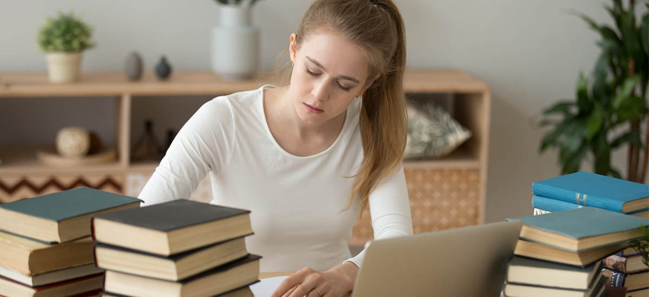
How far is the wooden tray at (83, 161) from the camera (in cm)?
435.6
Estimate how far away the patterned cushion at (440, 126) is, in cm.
445.6
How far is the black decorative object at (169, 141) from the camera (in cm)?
453.8
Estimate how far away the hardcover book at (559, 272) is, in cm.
282.8
